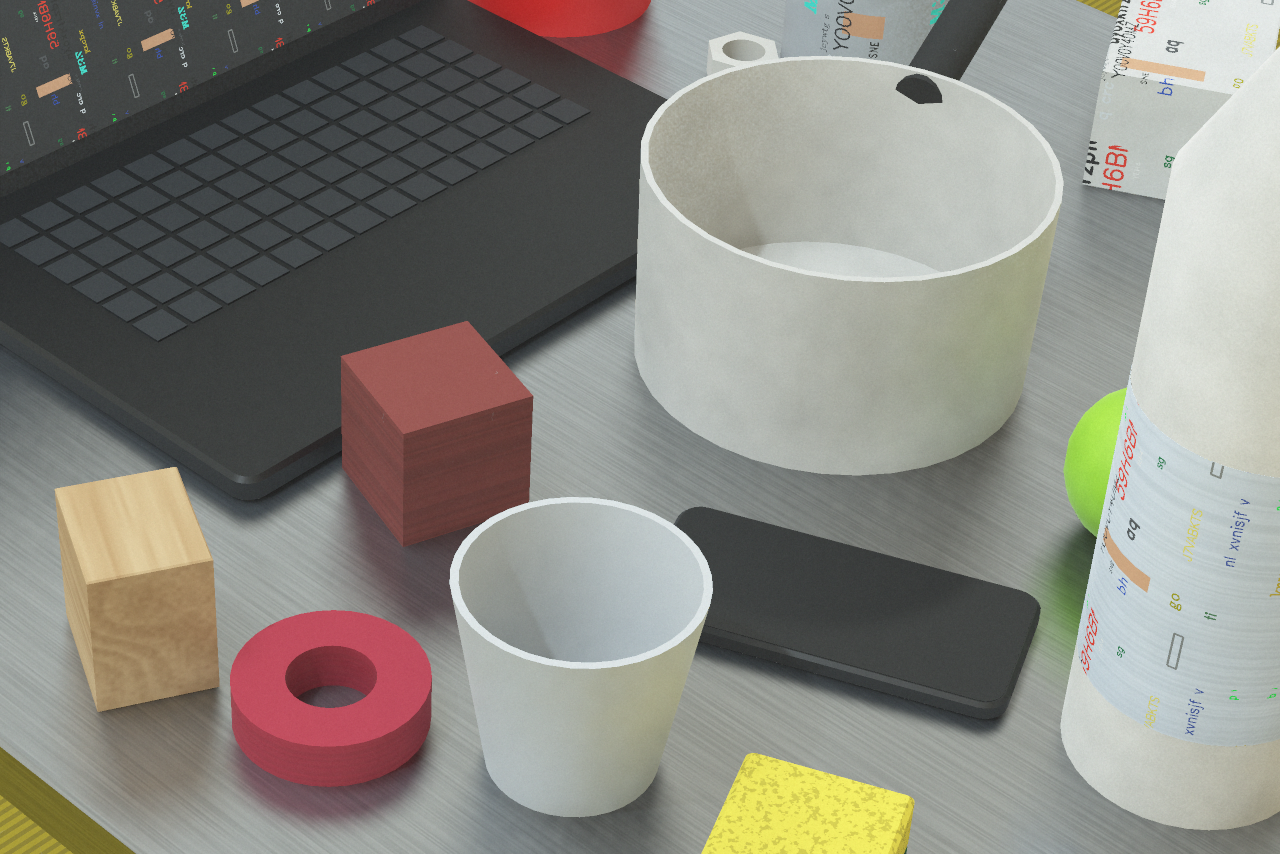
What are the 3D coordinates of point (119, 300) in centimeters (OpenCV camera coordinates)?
(-21.6, -5.2, 114.8)

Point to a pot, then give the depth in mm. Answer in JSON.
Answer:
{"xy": [844, 209], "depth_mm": 1218}

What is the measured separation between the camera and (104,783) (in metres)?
0.944

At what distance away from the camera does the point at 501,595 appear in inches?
37.58

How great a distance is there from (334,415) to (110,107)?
0.232 meters

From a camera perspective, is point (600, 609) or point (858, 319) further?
point (858, 319)

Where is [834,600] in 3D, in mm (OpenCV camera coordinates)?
(72, 64, 1028)

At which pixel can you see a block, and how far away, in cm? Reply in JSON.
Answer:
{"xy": [138, 588], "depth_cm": 94.4}

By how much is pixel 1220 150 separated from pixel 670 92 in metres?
0.532

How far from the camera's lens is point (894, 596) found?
40.64 inches

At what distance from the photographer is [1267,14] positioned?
1298mm

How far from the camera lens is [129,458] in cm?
108.6

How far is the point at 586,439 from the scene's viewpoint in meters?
1.112

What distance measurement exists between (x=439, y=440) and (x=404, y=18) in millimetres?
383

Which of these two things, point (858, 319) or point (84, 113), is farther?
point (84, 113)

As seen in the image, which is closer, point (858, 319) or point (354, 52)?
point (858, 319)

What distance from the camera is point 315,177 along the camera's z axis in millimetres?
1233

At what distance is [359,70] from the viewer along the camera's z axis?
1.307m

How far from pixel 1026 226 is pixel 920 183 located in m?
0.065
